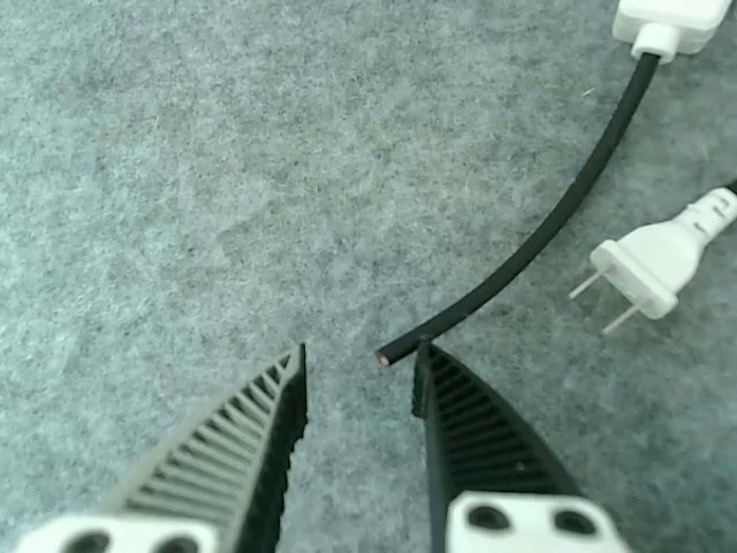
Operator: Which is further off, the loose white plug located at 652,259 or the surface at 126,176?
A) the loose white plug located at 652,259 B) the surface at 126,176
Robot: B
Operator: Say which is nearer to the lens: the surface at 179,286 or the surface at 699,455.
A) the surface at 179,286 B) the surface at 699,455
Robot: B
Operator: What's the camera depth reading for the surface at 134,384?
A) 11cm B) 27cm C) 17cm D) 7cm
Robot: C
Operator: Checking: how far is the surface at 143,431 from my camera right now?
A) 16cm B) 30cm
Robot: A
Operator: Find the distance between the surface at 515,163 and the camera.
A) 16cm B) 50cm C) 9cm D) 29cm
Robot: A
